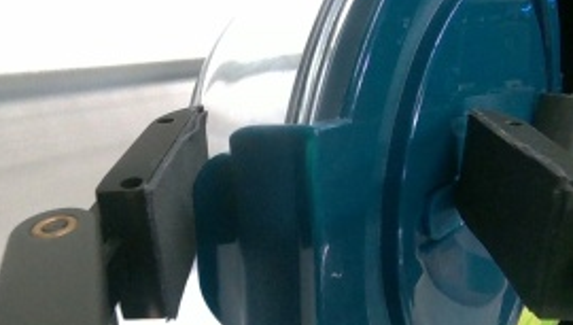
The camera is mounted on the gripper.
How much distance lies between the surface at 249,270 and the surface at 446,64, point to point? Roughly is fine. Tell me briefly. They're about 0.07m apart.
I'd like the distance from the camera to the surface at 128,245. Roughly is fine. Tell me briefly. Around 0.08m.
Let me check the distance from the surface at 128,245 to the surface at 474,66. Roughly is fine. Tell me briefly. approx 0.10m
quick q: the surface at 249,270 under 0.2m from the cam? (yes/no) Yes
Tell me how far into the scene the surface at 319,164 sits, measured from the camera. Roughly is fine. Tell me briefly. 0.08m.
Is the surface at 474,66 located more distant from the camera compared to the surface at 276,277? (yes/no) Yes
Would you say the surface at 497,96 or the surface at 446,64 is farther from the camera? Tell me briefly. My answer is the surface at 497,96.
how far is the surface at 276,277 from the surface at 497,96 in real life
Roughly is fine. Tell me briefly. Roughly 0.11m.
